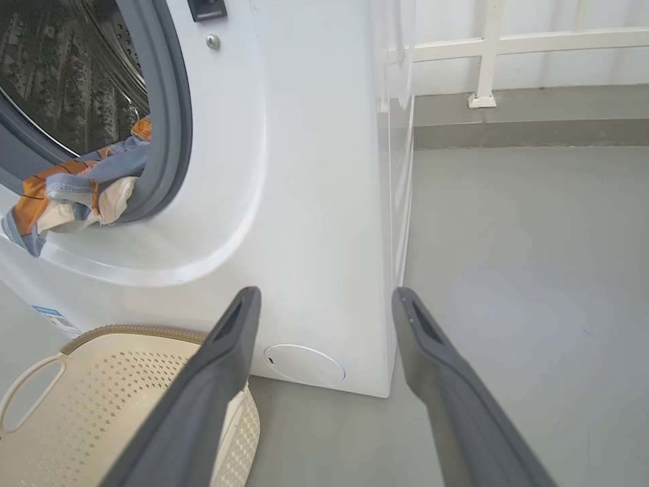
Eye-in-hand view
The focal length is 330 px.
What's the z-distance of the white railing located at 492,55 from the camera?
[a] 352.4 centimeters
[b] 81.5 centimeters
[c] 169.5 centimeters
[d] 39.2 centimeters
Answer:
[b] 81.5 centimeters
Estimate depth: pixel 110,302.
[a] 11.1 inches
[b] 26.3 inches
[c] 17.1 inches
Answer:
[c] 17.1 inches
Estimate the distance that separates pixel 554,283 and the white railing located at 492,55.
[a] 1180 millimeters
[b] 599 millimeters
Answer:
[b] 599 millimeters
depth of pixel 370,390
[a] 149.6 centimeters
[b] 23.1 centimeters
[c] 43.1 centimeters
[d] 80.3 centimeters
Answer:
[c] 43.1 centimeters
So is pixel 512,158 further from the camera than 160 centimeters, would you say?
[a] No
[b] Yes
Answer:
[a] No
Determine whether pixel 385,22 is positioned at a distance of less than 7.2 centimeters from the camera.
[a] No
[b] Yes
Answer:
[a] No
